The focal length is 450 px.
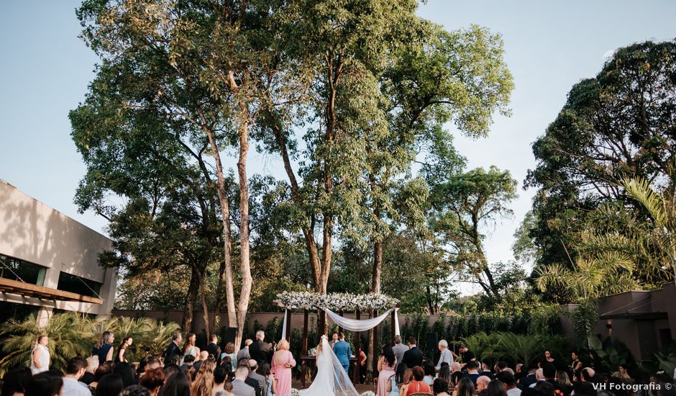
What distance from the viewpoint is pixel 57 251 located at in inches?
622

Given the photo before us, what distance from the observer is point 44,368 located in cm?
760

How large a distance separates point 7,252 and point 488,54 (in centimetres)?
1915

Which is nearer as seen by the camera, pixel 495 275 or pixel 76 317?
pixel 76 317

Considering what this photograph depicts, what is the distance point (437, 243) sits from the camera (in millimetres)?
26688

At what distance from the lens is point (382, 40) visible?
16578 millimetres

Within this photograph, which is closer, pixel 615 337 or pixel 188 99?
pixel 615 337

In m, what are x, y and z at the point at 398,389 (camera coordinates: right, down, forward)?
(1.05, 3.32, 7.85)

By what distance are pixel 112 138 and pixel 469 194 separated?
19.2 metres

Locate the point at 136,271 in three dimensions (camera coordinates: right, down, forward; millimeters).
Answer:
(-8320, 3021, 18750)

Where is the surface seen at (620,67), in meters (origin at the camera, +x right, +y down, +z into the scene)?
(14.20, -6.56, 22.78)

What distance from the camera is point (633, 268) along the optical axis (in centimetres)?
1220

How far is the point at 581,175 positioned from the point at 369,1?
14.7m

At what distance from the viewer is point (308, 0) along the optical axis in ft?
50.1

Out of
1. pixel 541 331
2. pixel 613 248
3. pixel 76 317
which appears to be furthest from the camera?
pixel 541 331

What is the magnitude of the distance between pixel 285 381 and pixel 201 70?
11.5 metres

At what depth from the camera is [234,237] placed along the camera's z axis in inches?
802

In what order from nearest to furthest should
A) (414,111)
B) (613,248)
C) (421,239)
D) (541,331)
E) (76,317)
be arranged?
(613,248)
(76,317)
(541,331)
(414,111)
(421,239)

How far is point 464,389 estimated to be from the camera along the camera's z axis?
16.0 feet

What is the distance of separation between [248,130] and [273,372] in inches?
413

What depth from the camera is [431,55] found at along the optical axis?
64.5 feet

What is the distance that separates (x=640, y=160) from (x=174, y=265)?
22.0 meters

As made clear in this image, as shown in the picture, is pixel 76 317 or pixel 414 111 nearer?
pixel 76 317
